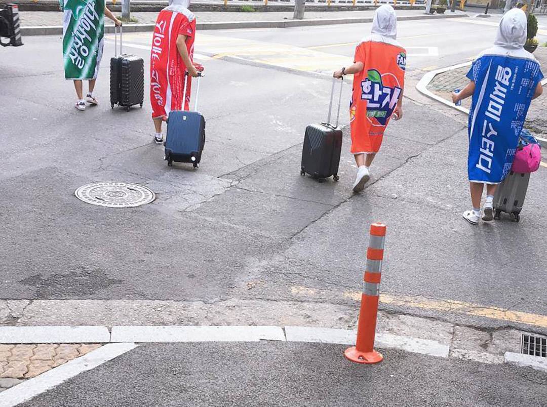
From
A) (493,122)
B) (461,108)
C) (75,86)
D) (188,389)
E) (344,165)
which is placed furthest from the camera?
(461,108)

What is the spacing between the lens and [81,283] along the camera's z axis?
500cm

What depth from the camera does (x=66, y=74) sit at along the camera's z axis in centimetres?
985

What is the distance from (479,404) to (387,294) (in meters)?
1.45

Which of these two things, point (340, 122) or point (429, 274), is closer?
point (429, 274)

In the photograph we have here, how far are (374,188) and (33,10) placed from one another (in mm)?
16615

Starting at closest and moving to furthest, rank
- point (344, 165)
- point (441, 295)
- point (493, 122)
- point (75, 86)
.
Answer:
1. point (441, 295)
2. point (493, 122)
3. point (344, 165)
4. point (75, 86)

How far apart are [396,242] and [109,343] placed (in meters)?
2.99

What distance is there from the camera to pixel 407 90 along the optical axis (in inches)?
573

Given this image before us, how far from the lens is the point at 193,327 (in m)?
4.55

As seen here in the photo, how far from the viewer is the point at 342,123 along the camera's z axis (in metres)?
10.9

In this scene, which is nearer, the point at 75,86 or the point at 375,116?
the point at 375,116

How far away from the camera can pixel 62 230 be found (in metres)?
5.87

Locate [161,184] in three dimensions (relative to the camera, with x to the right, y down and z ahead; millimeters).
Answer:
(-1141, -193, 7285)

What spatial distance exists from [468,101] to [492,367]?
31.8 ft

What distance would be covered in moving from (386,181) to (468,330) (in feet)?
11.3

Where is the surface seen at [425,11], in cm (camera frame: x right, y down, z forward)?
(939, -1190, 4438)

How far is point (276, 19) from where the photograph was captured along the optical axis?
2870 cm

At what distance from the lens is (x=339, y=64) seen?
17.0 meters

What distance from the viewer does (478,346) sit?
4.71 m

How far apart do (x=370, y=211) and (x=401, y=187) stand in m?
1.03

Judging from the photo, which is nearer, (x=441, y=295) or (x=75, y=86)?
(x=441, y=295)

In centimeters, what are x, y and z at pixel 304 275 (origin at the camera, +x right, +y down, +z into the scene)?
(24, 55, 552)
